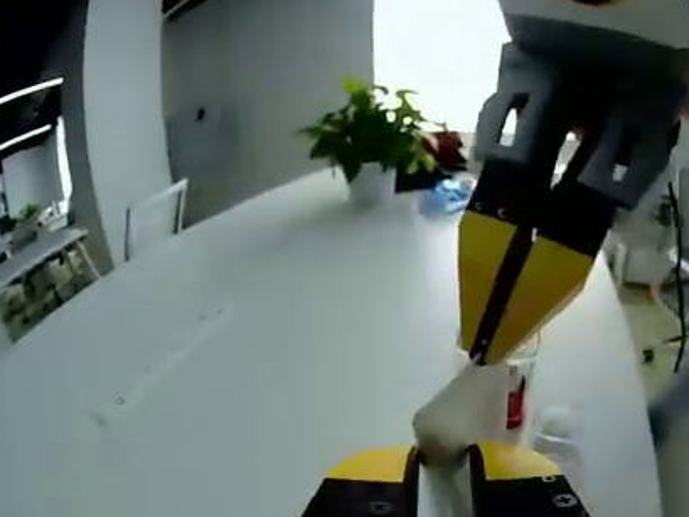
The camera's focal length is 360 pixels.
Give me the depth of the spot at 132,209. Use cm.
The spot at 132,209 has a depth from the camera of 92.4cm.
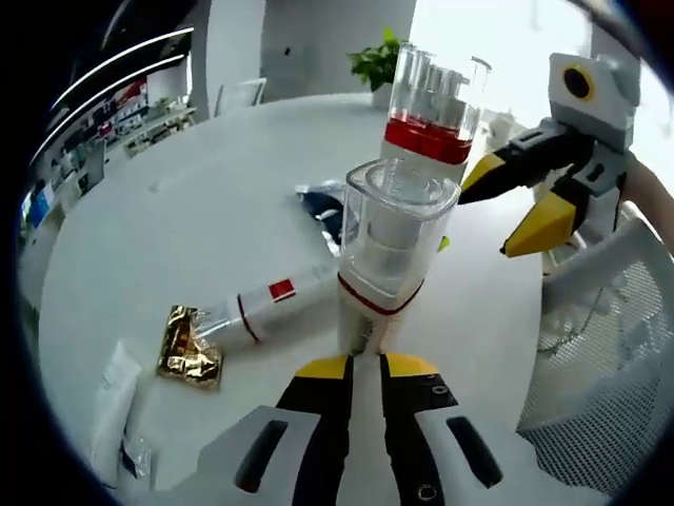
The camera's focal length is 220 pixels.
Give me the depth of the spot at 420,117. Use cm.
The spot at 420,117 has a depth from the camera of 7.5cm.
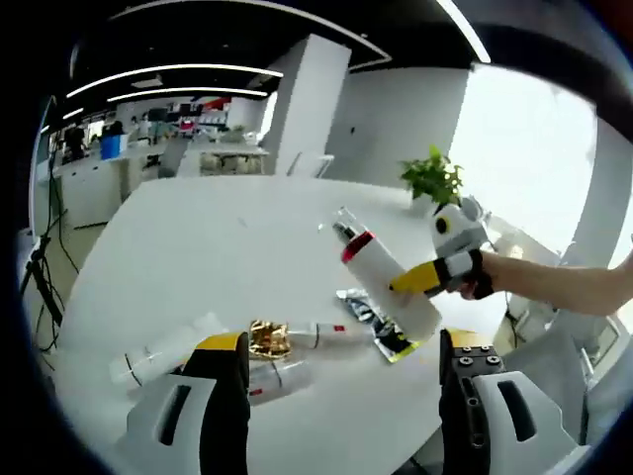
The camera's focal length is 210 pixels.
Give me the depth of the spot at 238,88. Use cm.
The spot at 238,88 has a depth from the camera of 378.1cm.
